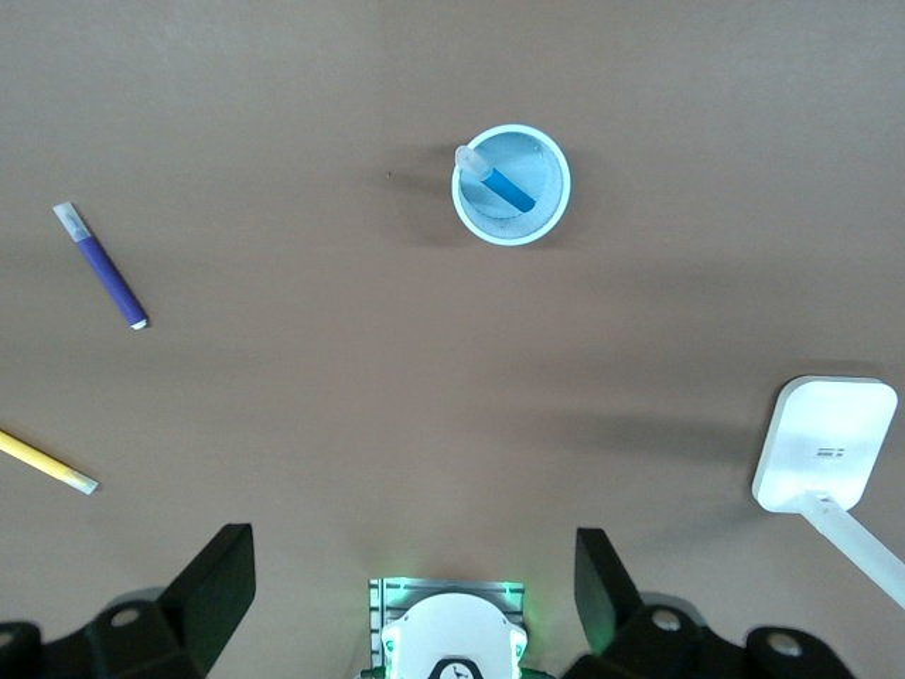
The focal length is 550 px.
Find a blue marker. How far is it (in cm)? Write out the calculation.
Pixel: (82, 239)
Endpoints: (61, 204), (143, 327)
Apparent size = √((143 - 61)² + (327 - 204)²) = 148 px
True size ≈ 13.5 cm
Depth = focal length × true size / apparent size = 550 × 13.5 / 148 = 50.2 cm
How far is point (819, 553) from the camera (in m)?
0.67
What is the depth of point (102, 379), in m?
0.59
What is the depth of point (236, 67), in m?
0.47
